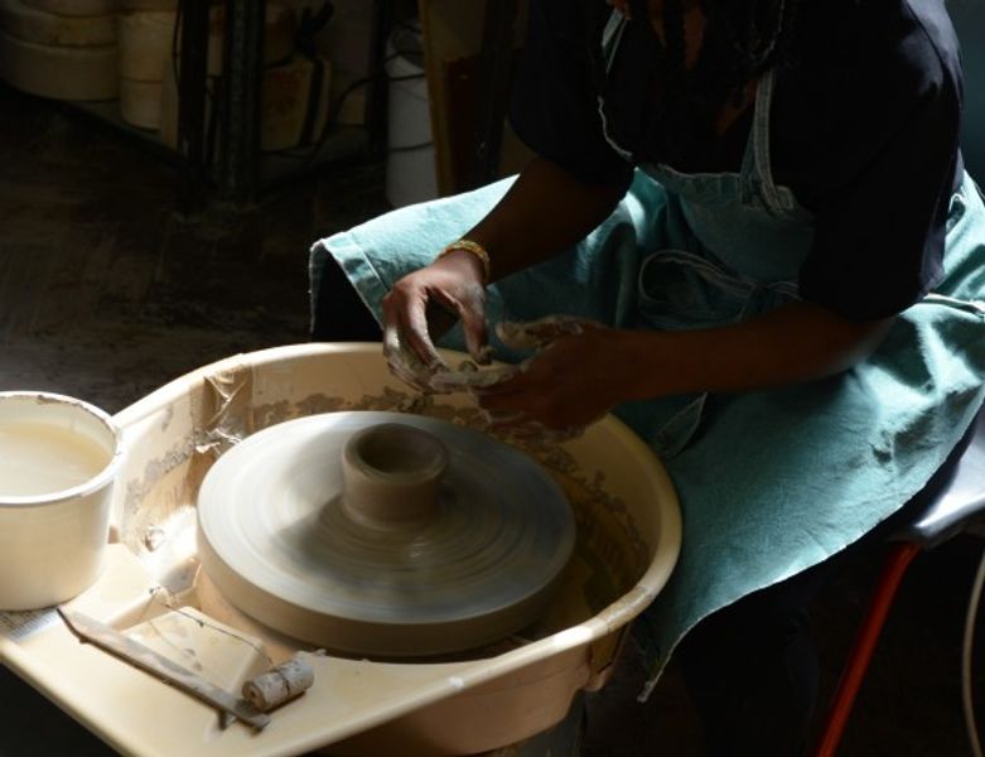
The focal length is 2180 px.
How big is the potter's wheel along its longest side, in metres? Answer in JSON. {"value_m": 0.30}
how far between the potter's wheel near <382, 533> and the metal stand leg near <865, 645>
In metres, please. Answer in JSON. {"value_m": 0.41}
